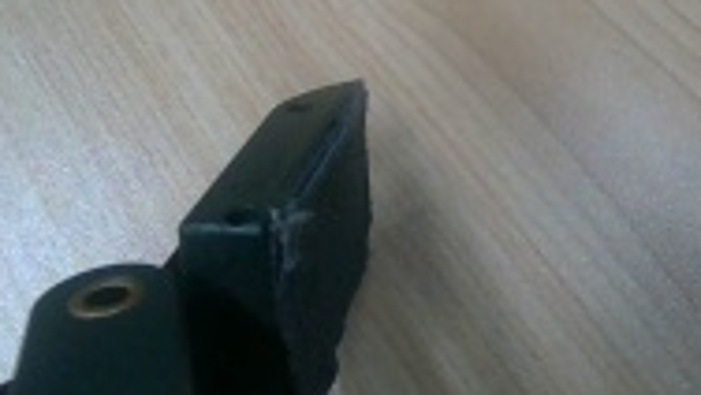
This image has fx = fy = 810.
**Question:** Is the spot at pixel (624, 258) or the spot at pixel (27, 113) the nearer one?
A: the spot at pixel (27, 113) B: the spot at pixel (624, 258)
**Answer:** B

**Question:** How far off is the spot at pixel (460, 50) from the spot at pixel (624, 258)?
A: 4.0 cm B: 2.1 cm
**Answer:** A

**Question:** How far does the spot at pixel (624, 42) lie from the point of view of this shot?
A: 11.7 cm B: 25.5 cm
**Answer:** A

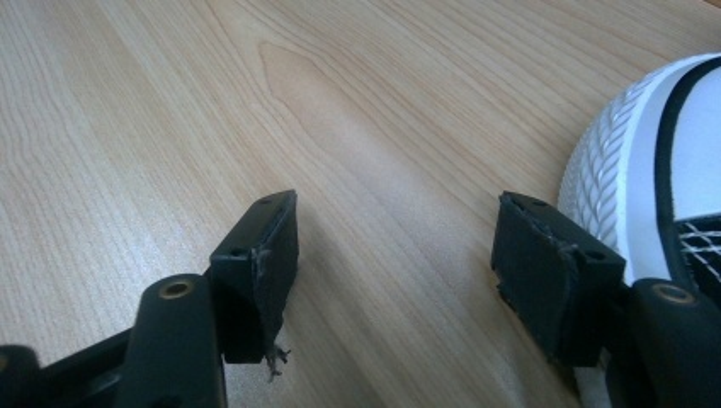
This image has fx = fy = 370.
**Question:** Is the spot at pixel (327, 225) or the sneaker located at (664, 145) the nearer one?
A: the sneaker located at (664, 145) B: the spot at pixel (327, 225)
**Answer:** A

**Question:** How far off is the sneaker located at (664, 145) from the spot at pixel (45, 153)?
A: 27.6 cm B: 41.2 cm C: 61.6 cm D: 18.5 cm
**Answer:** D

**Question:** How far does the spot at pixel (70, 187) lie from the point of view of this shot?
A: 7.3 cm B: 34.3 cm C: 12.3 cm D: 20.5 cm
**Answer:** C

